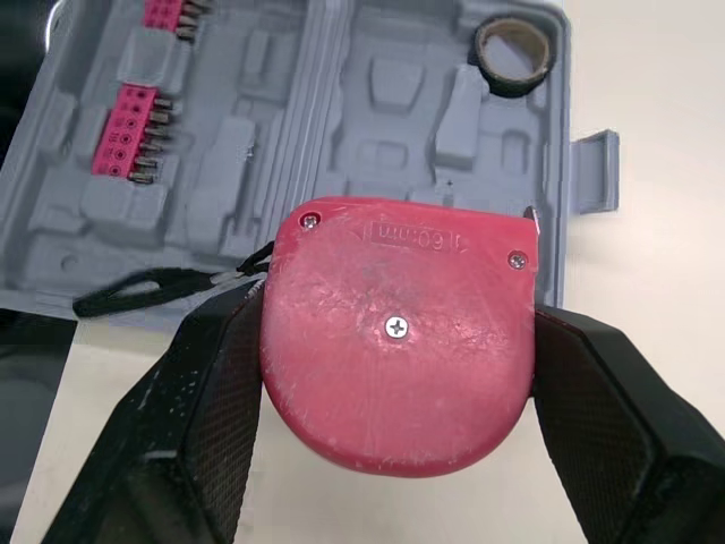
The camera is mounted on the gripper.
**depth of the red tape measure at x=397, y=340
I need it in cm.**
8.9 centimetres from the camera.

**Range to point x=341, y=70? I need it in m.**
The depth is 0.220 metres.

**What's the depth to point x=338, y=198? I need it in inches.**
I'd say 4.0 inches.

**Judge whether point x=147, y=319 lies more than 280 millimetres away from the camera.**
no

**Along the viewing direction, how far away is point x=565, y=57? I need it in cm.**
Estimated at 22.1 centimetres.

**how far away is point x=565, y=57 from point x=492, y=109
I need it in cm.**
I get 4.6 centimetres.

